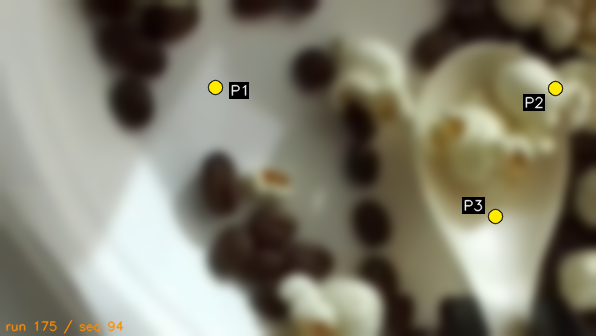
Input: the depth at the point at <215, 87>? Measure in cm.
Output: 17.8
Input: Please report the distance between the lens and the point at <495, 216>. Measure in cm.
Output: 17.7
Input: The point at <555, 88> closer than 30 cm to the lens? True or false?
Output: True
